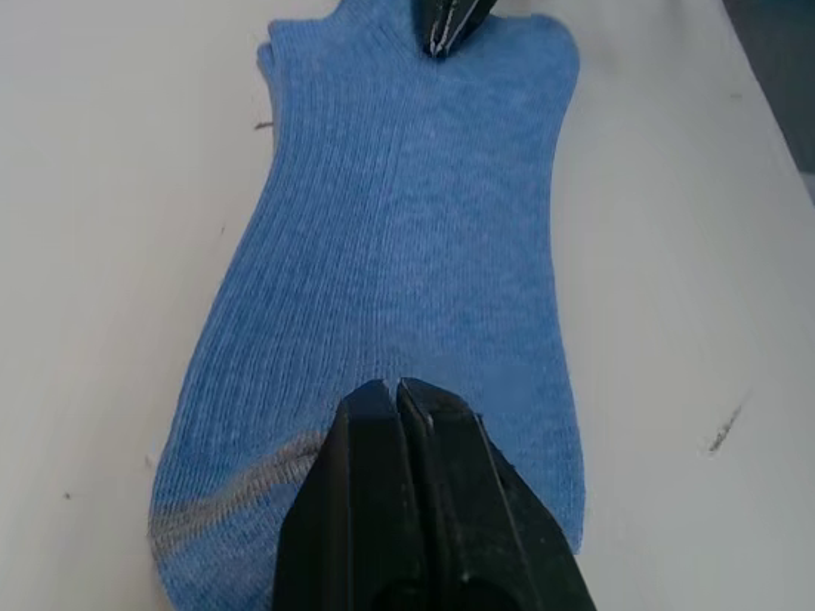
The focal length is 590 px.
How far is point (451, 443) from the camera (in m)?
0.07
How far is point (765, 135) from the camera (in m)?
0.20
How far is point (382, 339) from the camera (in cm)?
11.8
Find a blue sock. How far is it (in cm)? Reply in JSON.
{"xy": [392, 259], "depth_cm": 12.9}
